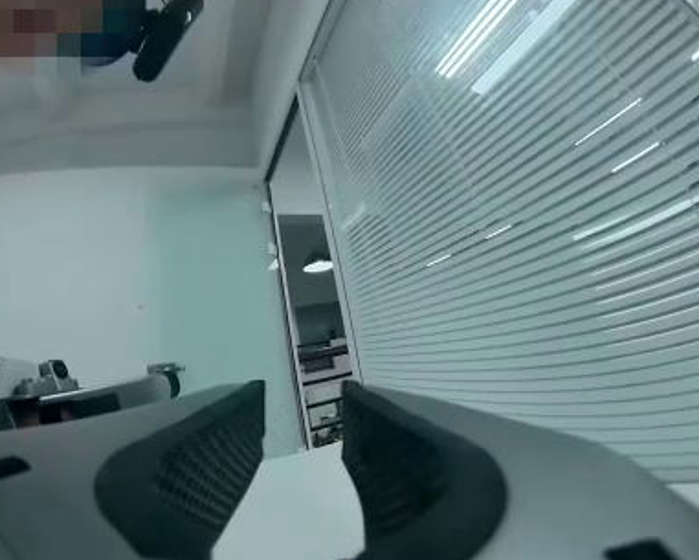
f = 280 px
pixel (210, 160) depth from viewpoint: 72.5 inches
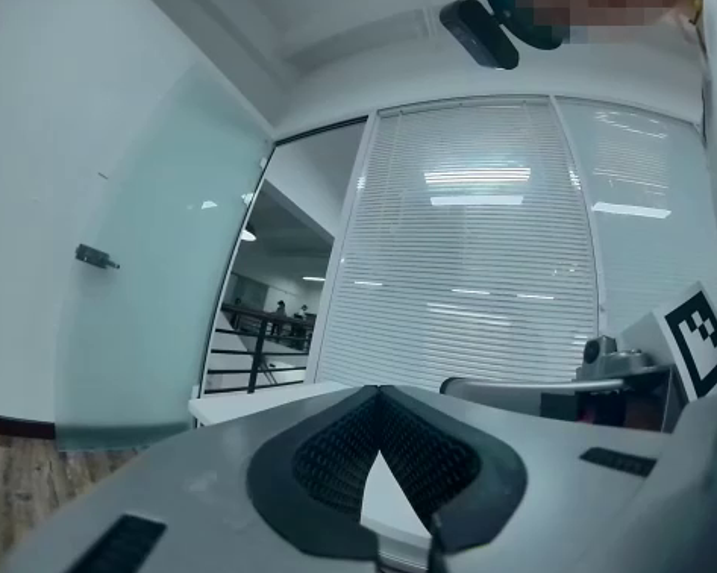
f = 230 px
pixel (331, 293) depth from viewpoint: 40.7 inches
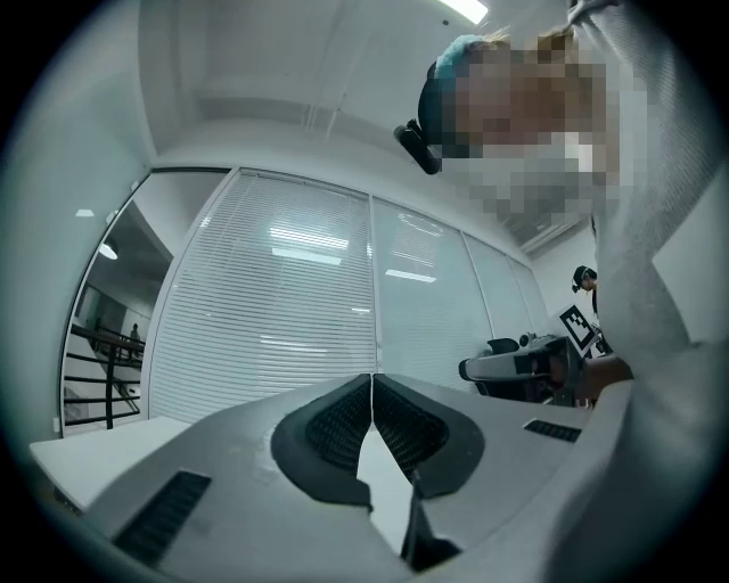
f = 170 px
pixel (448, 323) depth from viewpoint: 43.3 inches
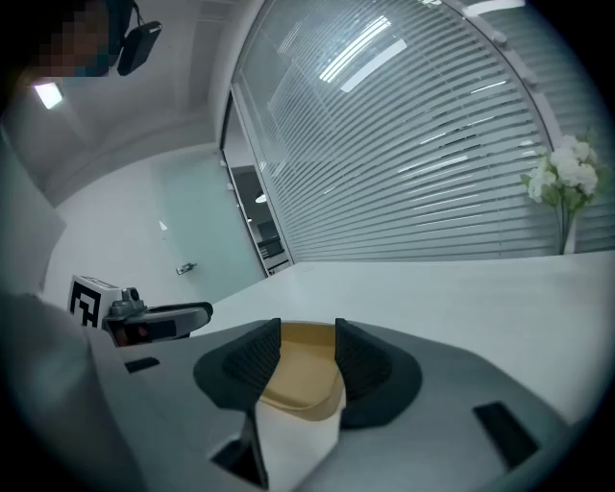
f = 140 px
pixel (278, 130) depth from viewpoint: 23.3 inches
